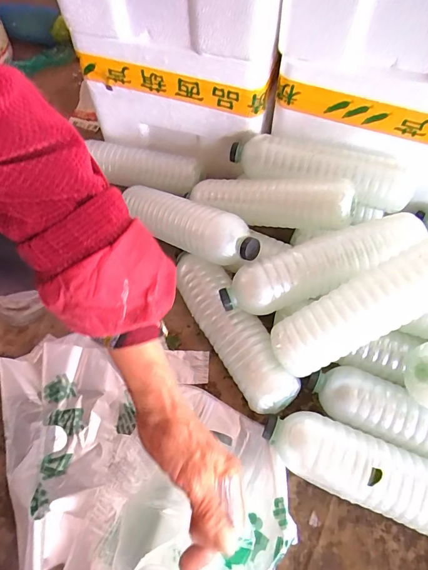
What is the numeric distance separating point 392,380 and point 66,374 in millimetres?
423

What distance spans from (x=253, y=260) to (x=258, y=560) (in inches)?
13.15

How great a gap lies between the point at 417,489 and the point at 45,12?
116.4 centimetres

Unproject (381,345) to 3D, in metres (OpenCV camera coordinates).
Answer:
(0.213, 0.077, 0.475)

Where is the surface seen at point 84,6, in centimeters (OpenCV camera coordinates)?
(-16.4, -35.4, 47.5)

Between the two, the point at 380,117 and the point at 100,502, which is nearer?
the point at 100,502

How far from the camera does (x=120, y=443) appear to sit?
1.524 feet

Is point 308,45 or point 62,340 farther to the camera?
point 308,45

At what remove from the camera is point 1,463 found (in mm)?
466

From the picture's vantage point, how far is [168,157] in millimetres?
627

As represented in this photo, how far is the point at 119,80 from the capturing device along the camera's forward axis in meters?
0.559

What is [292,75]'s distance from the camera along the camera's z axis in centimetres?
50.9

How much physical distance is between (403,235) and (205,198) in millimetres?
280

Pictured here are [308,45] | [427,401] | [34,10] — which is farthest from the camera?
[34,10]

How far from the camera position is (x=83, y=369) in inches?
20.25

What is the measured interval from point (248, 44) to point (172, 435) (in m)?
0.450

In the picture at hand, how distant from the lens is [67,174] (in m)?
0.241

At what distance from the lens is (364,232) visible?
1.554ft

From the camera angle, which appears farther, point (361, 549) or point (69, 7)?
point (69, 7)

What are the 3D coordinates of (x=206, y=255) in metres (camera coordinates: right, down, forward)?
(-0.011, -0.040, 0.504)

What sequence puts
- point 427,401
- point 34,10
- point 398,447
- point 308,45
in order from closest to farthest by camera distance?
point 427,401
point 398,447
point 308,45
point 34,10

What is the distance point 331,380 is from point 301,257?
157 mm

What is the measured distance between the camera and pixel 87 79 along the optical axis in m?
0.576
